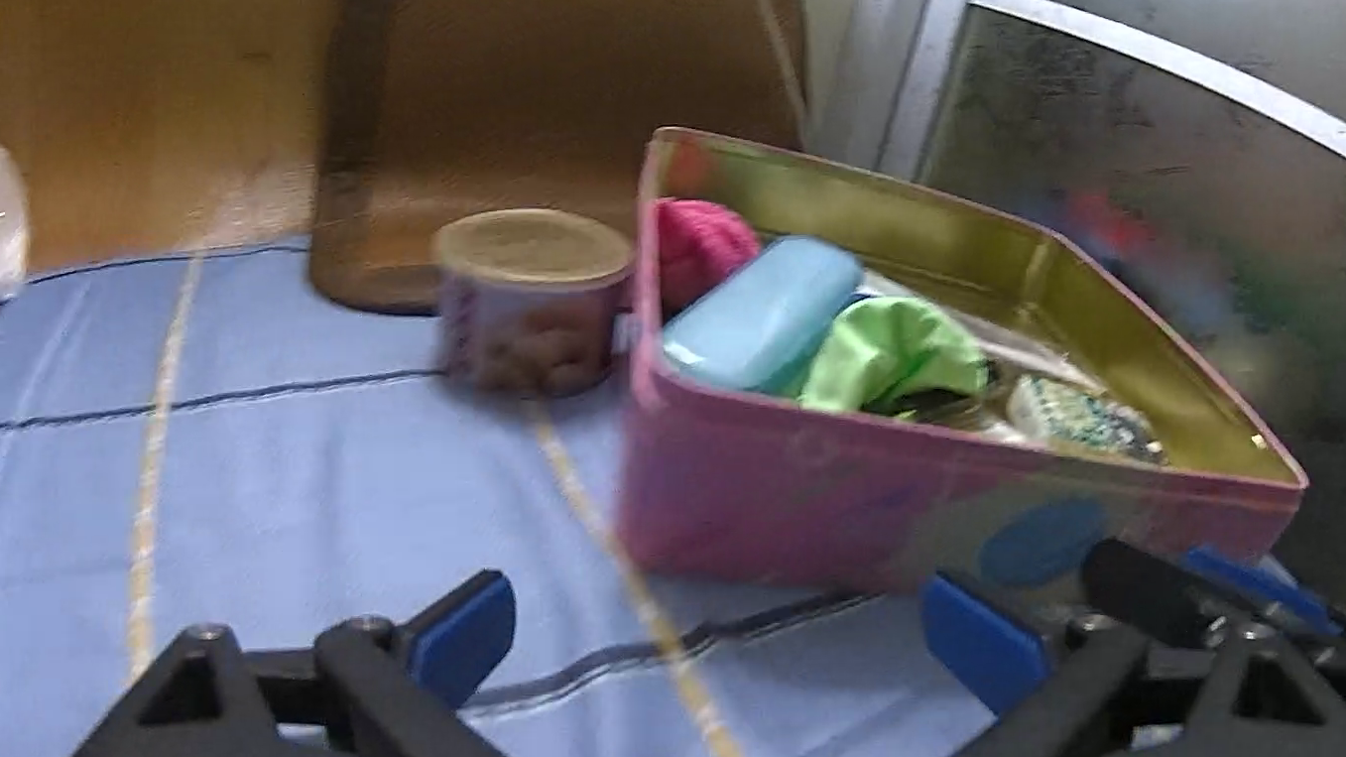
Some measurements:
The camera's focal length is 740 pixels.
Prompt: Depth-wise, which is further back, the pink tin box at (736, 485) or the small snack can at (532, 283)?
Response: small snack can

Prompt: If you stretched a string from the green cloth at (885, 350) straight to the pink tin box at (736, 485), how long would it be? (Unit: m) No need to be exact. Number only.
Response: 0.10

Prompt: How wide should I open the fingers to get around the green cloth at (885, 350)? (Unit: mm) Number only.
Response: 40

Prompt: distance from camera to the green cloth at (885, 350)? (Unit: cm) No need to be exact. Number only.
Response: 28

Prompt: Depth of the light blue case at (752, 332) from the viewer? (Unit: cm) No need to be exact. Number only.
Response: 29

